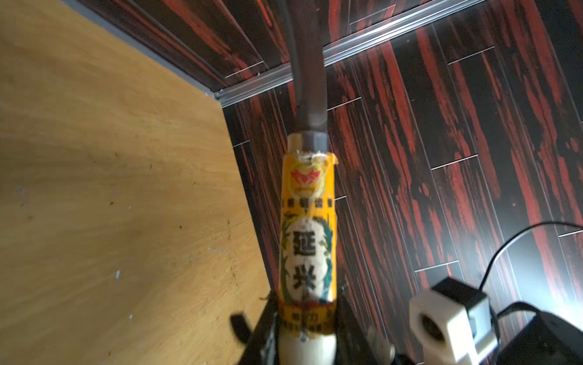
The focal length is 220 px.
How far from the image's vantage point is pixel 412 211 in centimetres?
55.3

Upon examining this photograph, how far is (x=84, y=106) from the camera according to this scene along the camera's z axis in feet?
0.885

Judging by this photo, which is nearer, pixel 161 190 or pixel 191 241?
pixel 161 190

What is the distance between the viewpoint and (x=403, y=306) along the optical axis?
0.561 metres

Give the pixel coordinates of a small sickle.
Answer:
(308, 237)

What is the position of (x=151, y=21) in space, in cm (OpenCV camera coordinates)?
(-22.3, -24.2, 36.4)

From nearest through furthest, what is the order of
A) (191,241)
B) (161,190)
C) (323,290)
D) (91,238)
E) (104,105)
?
(323,290) < (91,238) < (104,105) < (161,190) < (191,241)

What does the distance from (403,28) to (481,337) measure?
63.7 centimetres

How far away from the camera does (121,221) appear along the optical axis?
27.0cm

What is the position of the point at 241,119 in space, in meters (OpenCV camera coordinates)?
(-0.140, -0.170, 0.641)

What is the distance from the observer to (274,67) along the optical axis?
1.923ft

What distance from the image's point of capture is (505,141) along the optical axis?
0.506 meters

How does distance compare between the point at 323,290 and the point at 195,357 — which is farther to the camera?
the point at 195,357

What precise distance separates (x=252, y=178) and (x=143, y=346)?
0.427 meters

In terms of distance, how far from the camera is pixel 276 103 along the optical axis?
62.2 cm

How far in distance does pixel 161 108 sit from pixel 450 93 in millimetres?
648

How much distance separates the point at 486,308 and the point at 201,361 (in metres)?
0.353

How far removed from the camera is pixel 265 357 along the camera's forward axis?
0.186 ft
